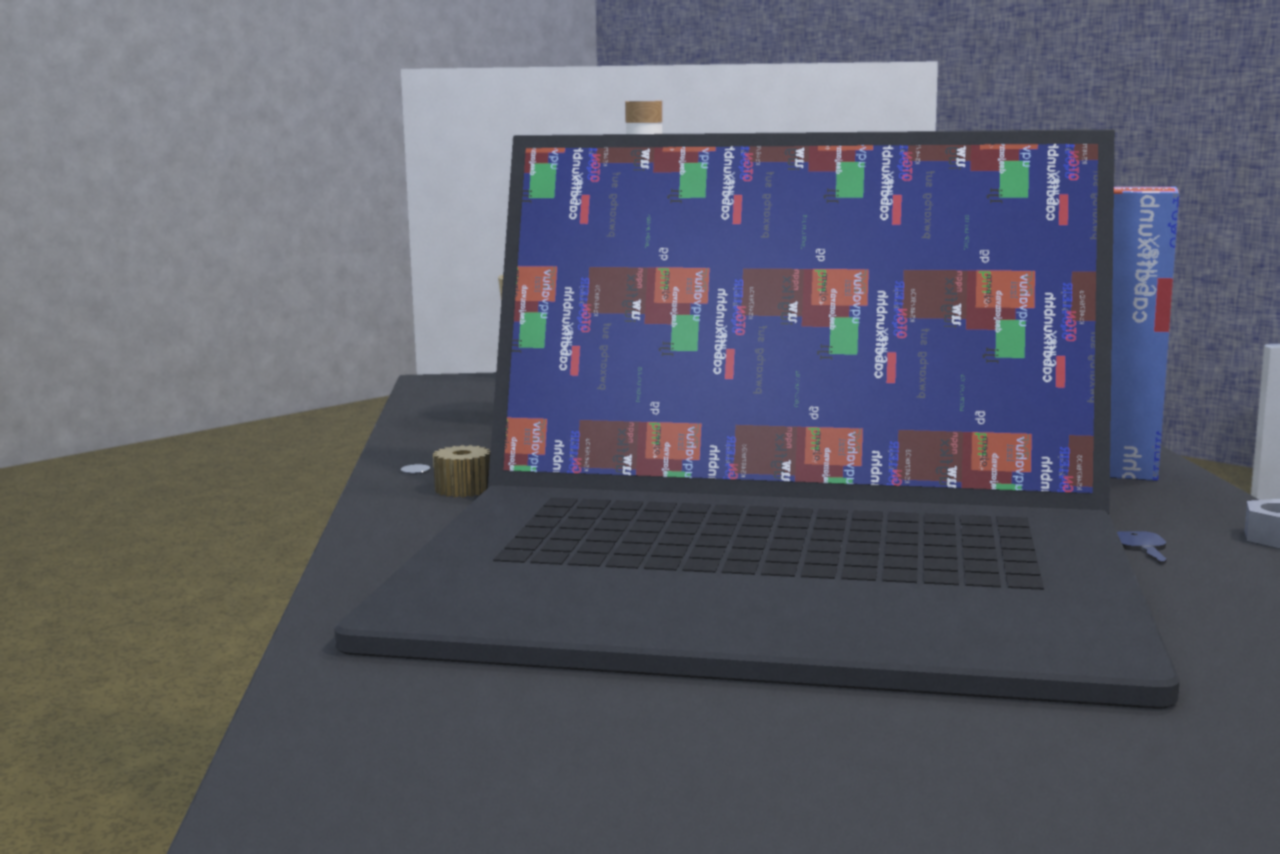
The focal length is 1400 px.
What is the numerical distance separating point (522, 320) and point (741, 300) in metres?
0.13

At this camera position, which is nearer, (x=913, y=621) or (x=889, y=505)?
(x=913, y=621)

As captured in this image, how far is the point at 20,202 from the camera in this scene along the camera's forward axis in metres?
4.05

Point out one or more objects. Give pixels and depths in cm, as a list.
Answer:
- key [1144, 543]: 73.3 cm
- gear [461, 471]: 84.3 cm

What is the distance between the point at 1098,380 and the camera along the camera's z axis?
770 millimetres

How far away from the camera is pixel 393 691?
57.1cm

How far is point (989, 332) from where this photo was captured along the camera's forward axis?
2.575ft

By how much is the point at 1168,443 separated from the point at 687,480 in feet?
11.87

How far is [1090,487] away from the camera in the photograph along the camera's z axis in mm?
763

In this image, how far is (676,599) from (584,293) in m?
0.26

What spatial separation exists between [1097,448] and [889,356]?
12.4 cm

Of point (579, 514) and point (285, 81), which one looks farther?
point (285, 81)

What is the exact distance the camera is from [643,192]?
835 mm

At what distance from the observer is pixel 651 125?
3.641ft

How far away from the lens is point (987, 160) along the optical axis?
79.8cm

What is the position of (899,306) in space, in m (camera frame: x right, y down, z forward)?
(0.148, -0.069, 0.796)

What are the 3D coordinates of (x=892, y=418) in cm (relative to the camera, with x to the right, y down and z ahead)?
(14.2, -0.5, 78.8)

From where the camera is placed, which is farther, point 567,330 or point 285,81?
point 285,81
